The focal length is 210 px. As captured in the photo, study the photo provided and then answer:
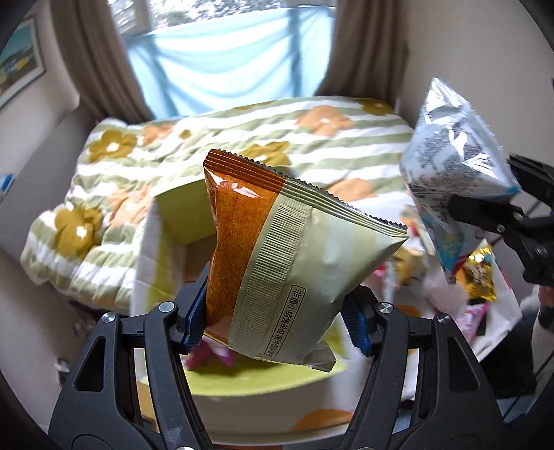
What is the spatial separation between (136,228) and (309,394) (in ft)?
2.464

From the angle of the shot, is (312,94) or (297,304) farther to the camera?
(312,94)

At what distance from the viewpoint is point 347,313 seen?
0.087 meters

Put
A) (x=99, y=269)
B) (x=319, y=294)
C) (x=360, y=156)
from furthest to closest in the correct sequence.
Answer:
(x=360, y=156) → (x=99, y=269) → (x=319, y=294)

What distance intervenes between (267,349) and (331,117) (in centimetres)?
110.4

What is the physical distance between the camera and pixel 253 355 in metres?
0.092

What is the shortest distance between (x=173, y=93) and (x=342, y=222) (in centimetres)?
157.1

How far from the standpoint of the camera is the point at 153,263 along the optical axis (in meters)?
0.284

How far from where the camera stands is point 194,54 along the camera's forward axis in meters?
1.010

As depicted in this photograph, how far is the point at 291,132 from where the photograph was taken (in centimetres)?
93.7

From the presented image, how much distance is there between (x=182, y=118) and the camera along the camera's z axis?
3.564 ft

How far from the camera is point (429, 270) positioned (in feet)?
1.095

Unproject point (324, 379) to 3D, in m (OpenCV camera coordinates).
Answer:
(0.073, 0.252, 0.245)

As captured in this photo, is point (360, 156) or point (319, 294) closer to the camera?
point (319, 294)

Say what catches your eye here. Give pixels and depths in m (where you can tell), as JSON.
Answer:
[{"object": "gold packet", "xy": [477, 273]}, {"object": "open yellow-green cardboard box", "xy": [172, 215], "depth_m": 0.355}]

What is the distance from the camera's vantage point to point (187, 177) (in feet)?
2.665

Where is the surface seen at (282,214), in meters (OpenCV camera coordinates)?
(0.002, 0.001, 0.093)

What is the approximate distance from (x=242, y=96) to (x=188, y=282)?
135.0 cm
